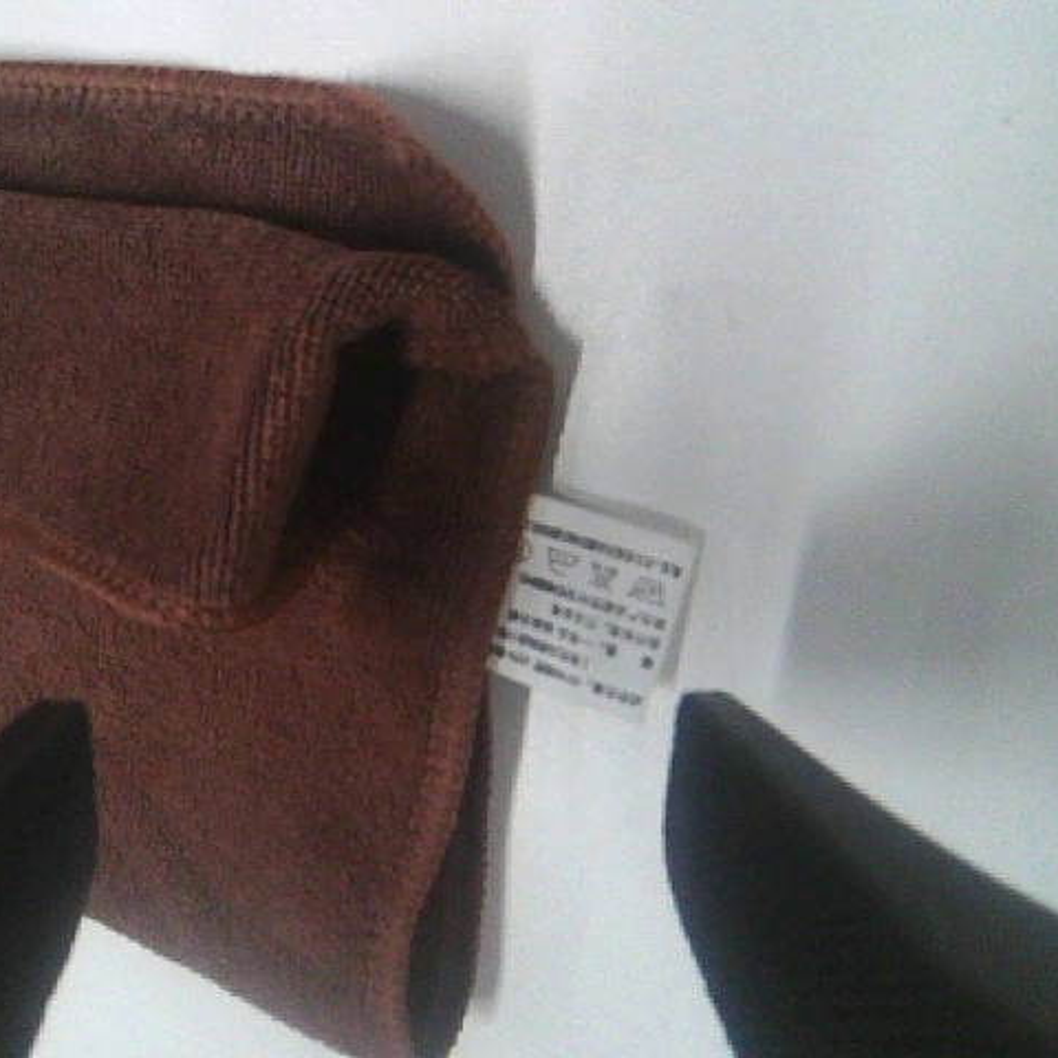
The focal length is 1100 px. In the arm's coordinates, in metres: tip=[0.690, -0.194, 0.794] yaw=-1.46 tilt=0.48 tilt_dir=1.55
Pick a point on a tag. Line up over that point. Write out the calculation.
Tag: at (598, 594)
Spot straight below the gripper: (475, 666)
Gap right in the picture ≈ 0.013 m
Gap up in the picture ≈ 0.009 m
Picture right, in the arm's axes = (cos(yaw), sin(yaw)) = (cos(-1.46), sin(-1.46)) = (0.111, -0.994)
Picture up, in the arm's axes = (-sin(yaw), cos(yaw)) = (0.994, 0.111)
Move = gap right * picture right + gap up * picture up = 0.013 * (0.111, -0.994) + 0.009 * (0.994, 0.111) = (0.010, -0.012) m
New position = tip + move = (0.690, -0.194) + (0.010, -0.012) = (0.700, -0.206) m
Distance to move = sqrt(0.010^2 + (-0.012)^2) = 0.016 m
Already lined up (within 0.02 m)? 0.016 < 0.02, so yes
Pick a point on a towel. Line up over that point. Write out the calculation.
Towel: at (166, 318)
Spot straight below the gripper: (475, 666)
Gap right in the picture ≈ -0.045 m
Gap up in the picture ≈ 0.043 m
Picture right, in the arm's axes = (cos(yaw), sin(yaw)) = (cos(-1.46), sin(-1.46)) = (0.111, -0.994)
Picture up, in the arm's axes = (-sin(yaw), cos(yaw)) = (0.994, 0.111)
Move = gap right * picture right + gap up * picture up = -0.045 * (0.111, -0.994) + 0.043 * (0.994, 0.111) = (0.038, 0.050) m
New position = tip + move = (0.690, -0.194) + (0.038, 0.050) = (0.728, -0.144) m
Distance to move = sqrt(0.038^2 + 0.050^2) = 0.063 m
Already lined up (within 0.02 m)? 0.063 >= 0.02, so no
